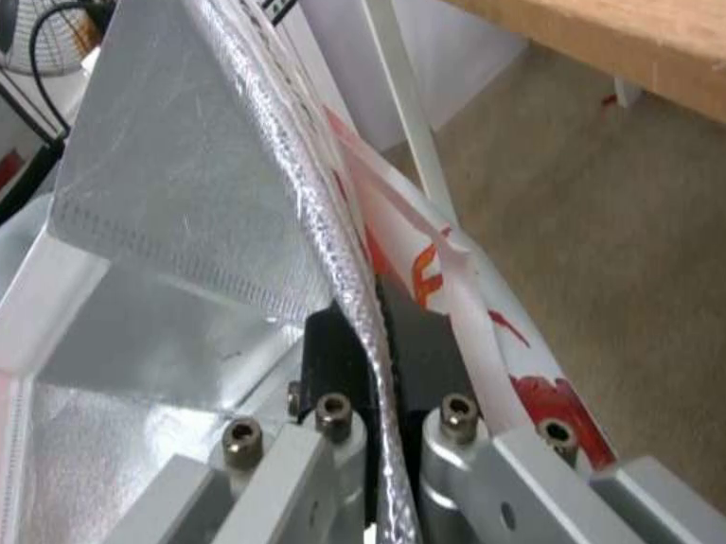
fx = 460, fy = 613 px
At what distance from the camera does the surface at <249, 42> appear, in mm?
It's about 129mm away.
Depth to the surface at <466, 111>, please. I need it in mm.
About 1599mm.
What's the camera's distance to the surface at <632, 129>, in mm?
1200mm or so.
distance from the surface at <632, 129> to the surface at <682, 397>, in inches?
~23.1in
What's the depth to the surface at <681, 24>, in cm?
Looks like 19.4cm.
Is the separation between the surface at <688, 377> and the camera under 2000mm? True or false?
true
